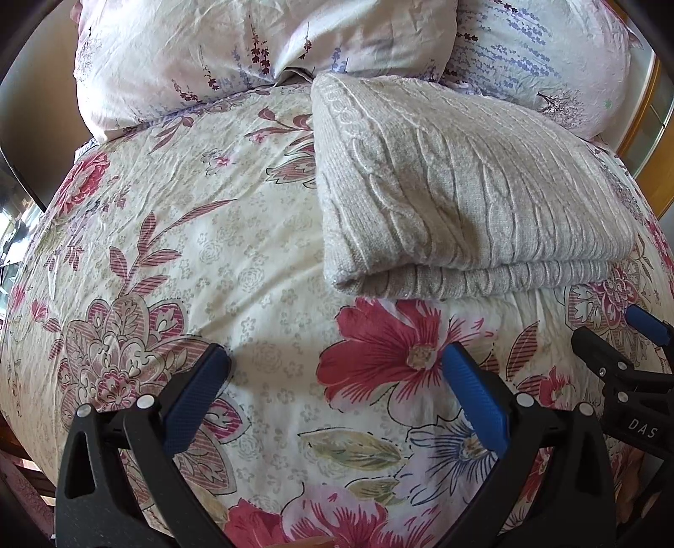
- Any floral bedspread in view? Return a boolean.
- true
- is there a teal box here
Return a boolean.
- false
